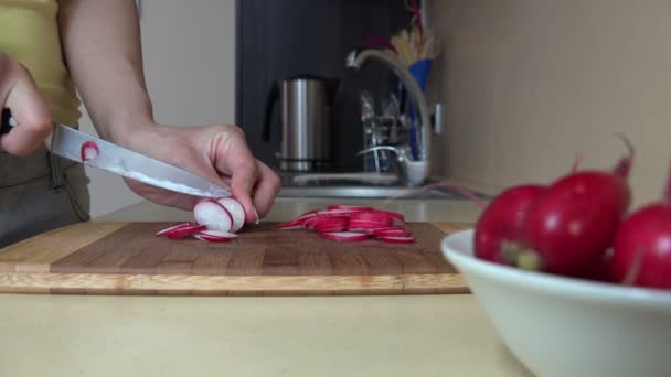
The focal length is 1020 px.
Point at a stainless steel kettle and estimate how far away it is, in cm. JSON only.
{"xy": [302, 121], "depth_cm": 195.7}
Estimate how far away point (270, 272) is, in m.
0.717
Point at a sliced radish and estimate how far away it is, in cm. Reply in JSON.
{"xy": [344, 236], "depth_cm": 84.1}
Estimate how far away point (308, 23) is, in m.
2.113
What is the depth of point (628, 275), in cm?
48.7
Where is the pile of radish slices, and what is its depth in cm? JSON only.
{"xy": [353, 224], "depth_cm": 86.5}
